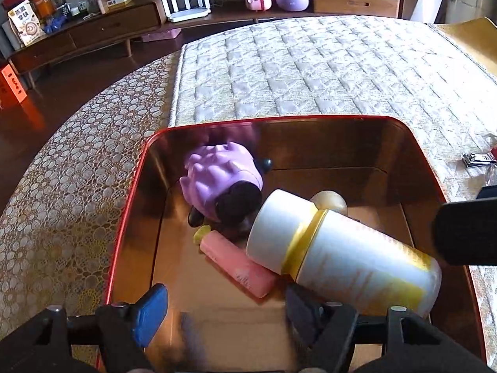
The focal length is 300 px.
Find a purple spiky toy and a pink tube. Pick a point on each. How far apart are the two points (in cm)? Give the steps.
Purple spiky toy: at (219, 177), depth: about 17.7 cm
Pink tube: at (238, 268), depth: about 17.6 cm
Gap across the image: about 5.6 cm
Depth gap = 17.7 - 17.6 = 0.1 cm
Straight-line distance = sqrt(gap across the image^2 + depth gap^2) = sqrt(5.6^2 + 0.1^2) = 5.6 cm
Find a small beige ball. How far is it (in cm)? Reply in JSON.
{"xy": [329, 201], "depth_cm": 17.1}
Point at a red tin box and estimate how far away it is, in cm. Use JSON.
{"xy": [128, 209], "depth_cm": 16.2}
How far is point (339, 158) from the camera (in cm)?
20.8
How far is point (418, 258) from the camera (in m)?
0.13
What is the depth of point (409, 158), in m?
0.17
